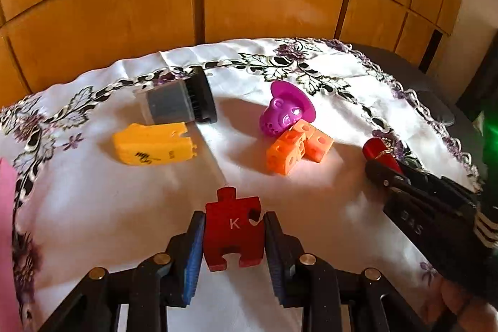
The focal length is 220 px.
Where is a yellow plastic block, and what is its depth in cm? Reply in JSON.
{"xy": [155, 144], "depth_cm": 16.7}
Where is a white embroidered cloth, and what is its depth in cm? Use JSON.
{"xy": [87, 209], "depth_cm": 14.6}
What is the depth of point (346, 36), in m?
0.500
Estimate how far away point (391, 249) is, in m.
0.136
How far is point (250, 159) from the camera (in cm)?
19.2
